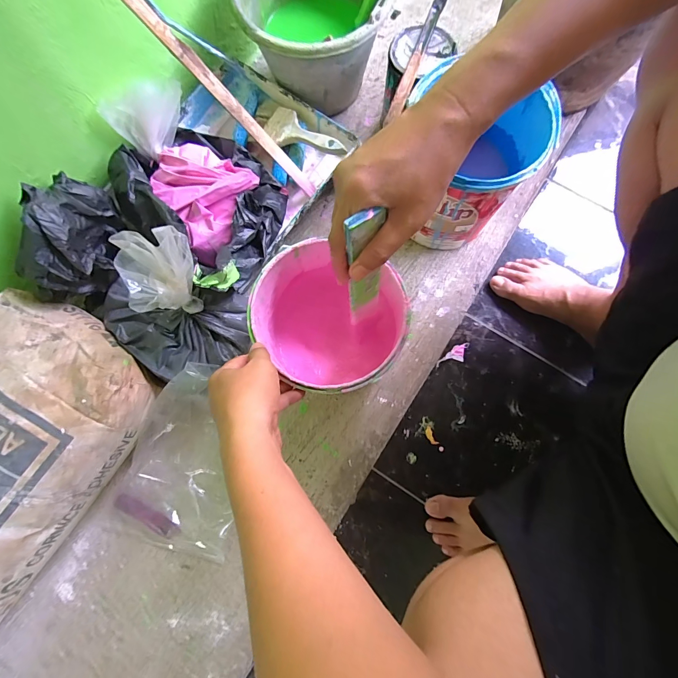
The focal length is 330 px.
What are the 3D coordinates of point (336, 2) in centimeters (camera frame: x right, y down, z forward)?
(-0.5, -57.6, 57.1)

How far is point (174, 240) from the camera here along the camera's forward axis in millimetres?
387

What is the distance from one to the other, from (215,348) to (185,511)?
25.8 centimetres

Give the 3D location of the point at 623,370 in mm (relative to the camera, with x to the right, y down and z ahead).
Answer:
(314, 34, 369)

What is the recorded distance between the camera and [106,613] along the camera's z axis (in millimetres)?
501

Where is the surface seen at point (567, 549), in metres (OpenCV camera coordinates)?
(0.189, 0.174, 0.276)

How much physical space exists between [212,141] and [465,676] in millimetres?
710

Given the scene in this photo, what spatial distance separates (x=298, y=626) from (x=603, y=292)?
1.894 feet

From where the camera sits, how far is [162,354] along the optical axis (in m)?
0.478

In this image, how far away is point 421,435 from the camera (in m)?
0.533

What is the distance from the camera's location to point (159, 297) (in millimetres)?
395

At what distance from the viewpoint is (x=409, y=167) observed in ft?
0.739

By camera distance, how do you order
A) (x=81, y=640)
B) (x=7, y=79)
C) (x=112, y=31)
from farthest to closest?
(x=81, y=640) → (x=112, y=31) → (x=7, y=79)

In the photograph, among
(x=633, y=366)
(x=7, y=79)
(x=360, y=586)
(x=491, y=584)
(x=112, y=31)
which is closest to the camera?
(x=360, y=586)

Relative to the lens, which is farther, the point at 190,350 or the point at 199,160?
the point at 199,160

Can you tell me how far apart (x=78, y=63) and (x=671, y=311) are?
72.0 centimetres

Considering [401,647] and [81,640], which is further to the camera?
[81,640]

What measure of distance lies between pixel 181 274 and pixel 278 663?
0.375 meters

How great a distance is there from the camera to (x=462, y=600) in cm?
21.7

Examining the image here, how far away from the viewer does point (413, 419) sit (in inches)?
21.23

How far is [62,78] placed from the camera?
1.392 ft

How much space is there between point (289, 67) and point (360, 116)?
0.164 meters

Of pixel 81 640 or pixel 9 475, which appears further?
pixel 81 640
